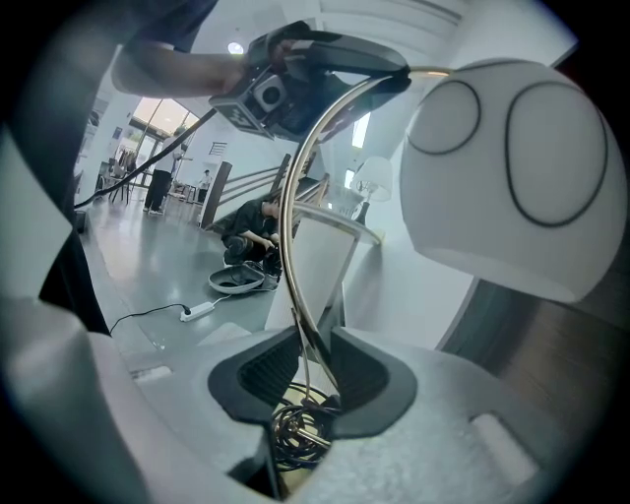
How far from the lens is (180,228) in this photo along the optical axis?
192.2 centimetres

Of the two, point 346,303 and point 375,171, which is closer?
point 375,171

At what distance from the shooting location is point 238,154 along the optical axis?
2492 mm

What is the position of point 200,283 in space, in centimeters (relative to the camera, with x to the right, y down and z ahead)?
(-87.2, 24.2, 94.9)

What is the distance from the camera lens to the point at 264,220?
144.2cm

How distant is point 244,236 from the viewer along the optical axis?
3.993ft

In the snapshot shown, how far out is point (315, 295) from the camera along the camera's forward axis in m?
0.716

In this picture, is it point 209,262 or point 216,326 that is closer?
point 216,326

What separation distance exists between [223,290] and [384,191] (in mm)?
1124

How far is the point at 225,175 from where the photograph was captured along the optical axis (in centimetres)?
231.5

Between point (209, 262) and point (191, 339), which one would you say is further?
point (209, 262)

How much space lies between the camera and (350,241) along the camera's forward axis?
0.675 metres

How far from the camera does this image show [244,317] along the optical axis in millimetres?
821

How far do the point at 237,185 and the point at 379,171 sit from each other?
3167 millimetres

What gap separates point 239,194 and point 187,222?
127.1 cm

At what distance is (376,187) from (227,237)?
132.3cm

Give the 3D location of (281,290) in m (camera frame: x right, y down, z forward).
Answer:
(-0.181, 0.210, 0.758)
